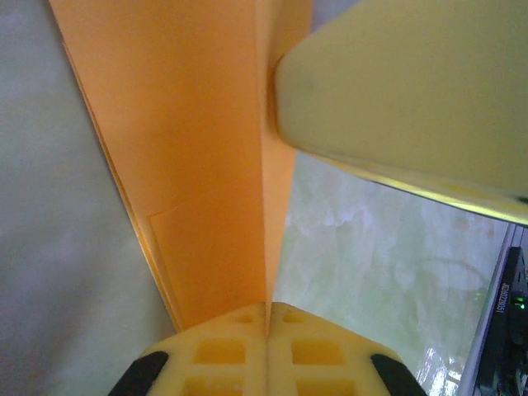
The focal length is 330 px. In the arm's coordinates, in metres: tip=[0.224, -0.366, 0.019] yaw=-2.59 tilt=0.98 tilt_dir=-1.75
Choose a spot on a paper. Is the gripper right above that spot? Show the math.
Paper: at (199, 165)
Spot straight below the gripper: (257, 297)
Error right in the image: about -0.022 m
Error up in the image: about 0.037 m
Image right, in the arm's axes = (cos(yaw), sin(yaw)) = (cos(-2.59), sin(-2.59)) = (-0.852, -0.524)
Image up, in the arm's axes = (-sin(yaw), cos(yaw)) = (0.524, -0.852)
Move = error right * image right + error up * image up = -0.022 * (-0.852, -0.524) + 0.037 * (0.524, -0.852) = (0.038, -0.020) m
New position = tip + move = (0.224, -0.366) + (0.038, -0.020) = (0.262, -0.386) m
Distance to move = sqrt(0.038^2 + (-0.020)^2) = 0.043 m
Lined up (within 0.02 m)? 0.043 >= 0.02, so no
